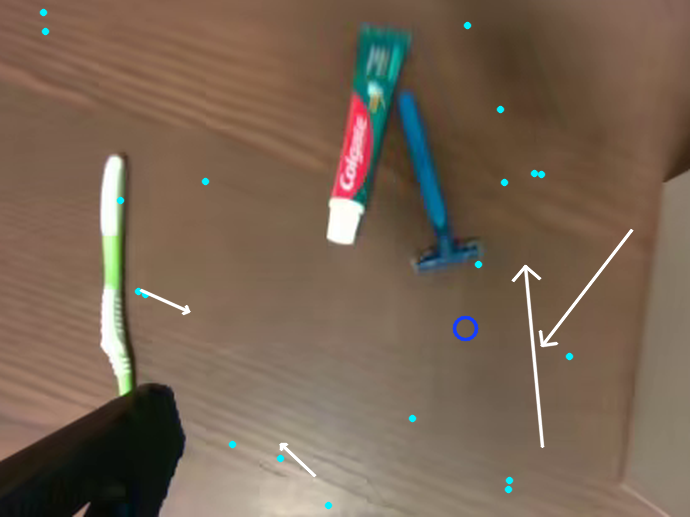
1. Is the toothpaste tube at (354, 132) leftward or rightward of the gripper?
Left.
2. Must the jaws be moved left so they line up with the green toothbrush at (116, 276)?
Yes.
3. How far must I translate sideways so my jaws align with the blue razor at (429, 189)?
3 mm right.
